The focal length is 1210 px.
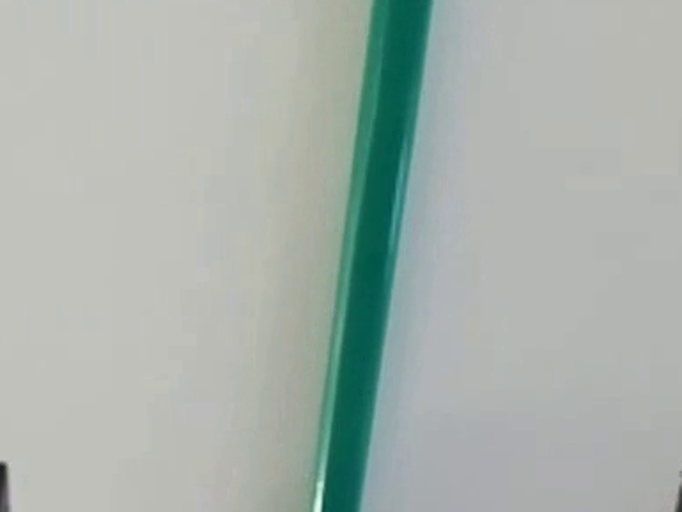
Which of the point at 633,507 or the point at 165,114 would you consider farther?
the point at 633,507

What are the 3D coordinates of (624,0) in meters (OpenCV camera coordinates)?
(0.043, -0.039, 0.207)

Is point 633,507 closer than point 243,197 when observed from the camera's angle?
No

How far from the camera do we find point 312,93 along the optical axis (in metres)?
0.202

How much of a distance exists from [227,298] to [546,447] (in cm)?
6.5

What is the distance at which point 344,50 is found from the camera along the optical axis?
0.661ft

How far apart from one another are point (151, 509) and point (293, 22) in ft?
0.295

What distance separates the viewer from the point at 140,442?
0.215 metres

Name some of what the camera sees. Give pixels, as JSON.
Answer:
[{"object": "hanger", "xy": [378, 201]}]

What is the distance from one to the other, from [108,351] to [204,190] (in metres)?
0.033

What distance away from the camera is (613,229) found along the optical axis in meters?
0.218

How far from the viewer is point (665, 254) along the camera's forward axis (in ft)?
0.724

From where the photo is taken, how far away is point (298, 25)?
19.9cm

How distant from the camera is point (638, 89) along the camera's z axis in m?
0.211

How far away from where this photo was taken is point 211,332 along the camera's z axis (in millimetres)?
211

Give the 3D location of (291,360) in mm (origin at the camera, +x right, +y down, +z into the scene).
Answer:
(-9, 18, 215)

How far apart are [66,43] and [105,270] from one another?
0.038m
